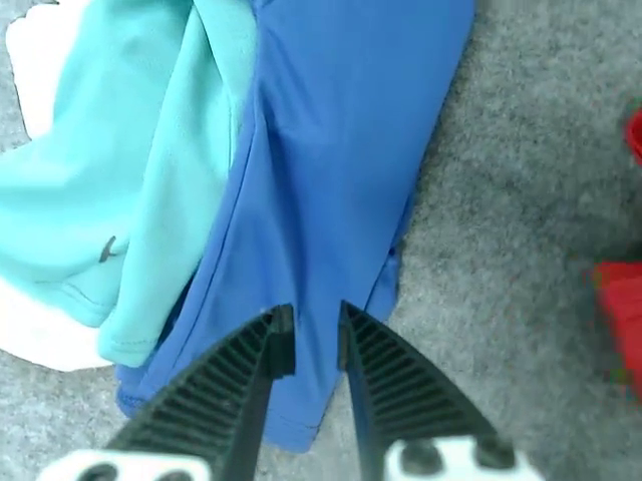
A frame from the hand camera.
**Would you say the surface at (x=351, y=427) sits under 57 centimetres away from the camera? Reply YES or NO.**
YES

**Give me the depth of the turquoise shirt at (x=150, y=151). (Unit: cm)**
16.9

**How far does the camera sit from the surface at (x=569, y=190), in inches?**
9.3

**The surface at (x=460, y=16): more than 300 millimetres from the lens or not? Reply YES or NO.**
NO

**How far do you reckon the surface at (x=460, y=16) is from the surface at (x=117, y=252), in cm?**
17.0

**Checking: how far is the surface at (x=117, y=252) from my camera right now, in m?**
0.188

